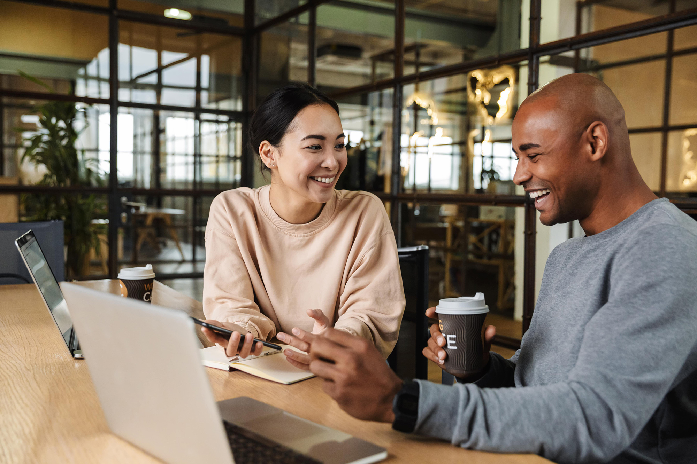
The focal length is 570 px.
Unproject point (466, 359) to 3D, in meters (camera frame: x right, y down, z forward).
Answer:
(0.19, 0.21, 0.94)

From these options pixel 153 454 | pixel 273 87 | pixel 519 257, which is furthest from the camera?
pixel 273 87

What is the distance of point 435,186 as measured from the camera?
3098 mm

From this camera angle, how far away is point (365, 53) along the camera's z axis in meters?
3.67

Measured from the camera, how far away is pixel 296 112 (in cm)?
157

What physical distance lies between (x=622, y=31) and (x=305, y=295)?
160 cm

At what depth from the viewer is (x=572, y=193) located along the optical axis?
1031 mm

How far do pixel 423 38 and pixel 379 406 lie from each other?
2.82m

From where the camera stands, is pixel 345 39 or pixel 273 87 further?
pixel 273 87

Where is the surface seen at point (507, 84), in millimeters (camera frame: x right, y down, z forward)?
(755, -700, 2695)

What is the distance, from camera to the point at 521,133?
106cm

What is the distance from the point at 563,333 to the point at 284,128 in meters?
0.93

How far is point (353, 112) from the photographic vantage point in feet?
12.4

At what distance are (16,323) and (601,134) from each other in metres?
1.57

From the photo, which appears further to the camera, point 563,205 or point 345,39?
point 345,39

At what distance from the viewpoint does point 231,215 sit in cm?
157

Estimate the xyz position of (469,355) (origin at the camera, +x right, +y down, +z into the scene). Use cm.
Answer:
(20, 20, 93)

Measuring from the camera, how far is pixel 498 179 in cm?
272

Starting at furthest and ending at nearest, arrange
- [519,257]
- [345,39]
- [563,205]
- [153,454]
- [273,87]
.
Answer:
1. [273,87]
2. [345,39]
3. [519,257]
4. [563,205]
5. [153,454]

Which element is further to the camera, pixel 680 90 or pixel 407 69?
pixel 407 69

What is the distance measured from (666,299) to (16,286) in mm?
2359

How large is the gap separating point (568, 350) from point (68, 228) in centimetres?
407

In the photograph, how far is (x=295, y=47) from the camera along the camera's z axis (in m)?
4.37
